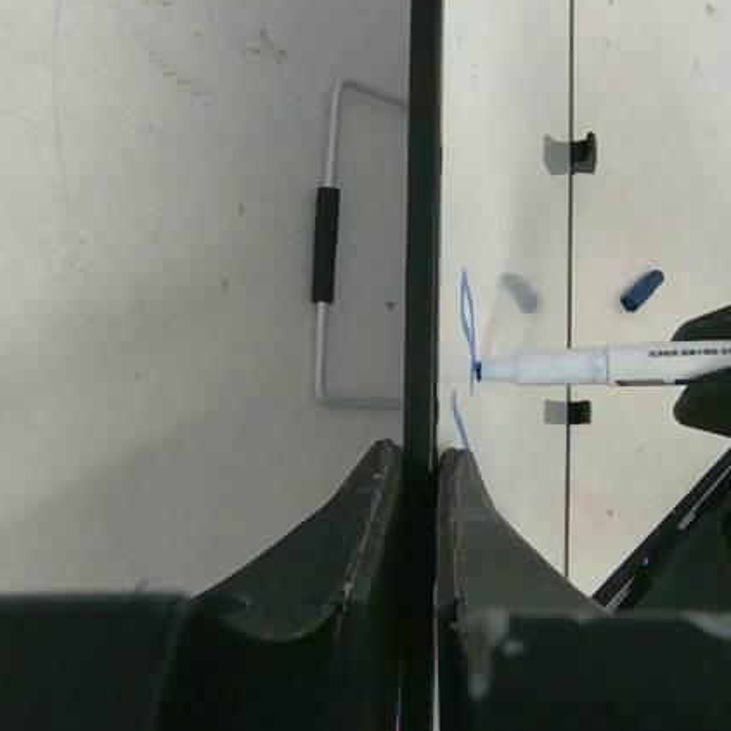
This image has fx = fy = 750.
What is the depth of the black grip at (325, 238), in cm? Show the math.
Real span ≈ 5.2 cm
Endpoints: (322, 300), (328, 188)
Span in the image = √((328 - 322)² + (300 - 188)²) = 112 px
Depth = focal length · real span / span in the image = 750 · 5.2 / 112 = 34.8 cm
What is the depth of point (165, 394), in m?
0.293
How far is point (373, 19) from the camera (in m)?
0.364
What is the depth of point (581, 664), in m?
0.032
